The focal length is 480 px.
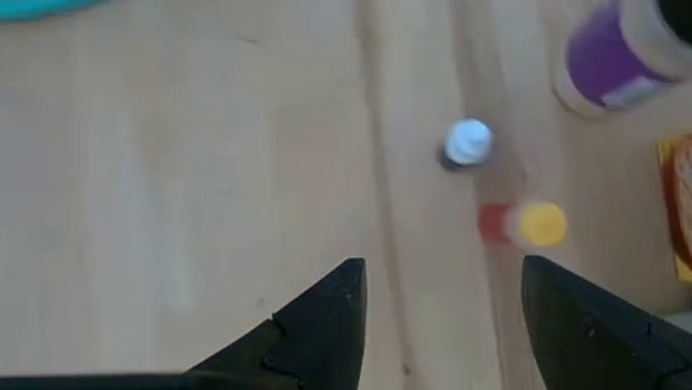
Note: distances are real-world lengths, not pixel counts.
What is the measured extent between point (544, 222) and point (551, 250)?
70 mm

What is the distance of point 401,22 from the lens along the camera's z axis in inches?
9.22

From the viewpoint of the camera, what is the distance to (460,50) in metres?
0.232

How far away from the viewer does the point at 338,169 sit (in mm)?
232

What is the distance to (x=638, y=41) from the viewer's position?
0.508 ft

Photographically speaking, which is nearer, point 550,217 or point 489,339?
point 550,217

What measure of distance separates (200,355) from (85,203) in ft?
0.294

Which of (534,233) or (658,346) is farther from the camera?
(534,233)

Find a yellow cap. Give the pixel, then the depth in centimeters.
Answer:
[525,224], 16.4 centimeters

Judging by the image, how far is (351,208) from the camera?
230 millimetres

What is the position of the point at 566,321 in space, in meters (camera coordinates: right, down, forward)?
(0.038, 0.022, 0.079)

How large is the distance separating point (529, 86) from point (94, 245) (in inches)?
8.79

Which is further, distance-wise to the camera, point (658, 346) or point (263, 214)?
point (263, 214)

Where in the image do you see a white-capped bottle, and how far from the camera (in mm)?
(467, 146), 189 mm

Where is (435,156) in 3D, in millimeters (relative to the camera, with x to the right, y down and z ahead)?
(44, -19, 229)

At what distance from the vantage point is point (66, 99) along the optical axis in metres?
0.241

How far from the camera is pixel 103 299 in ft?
0.770

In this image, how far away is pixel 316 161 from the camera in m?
0.233
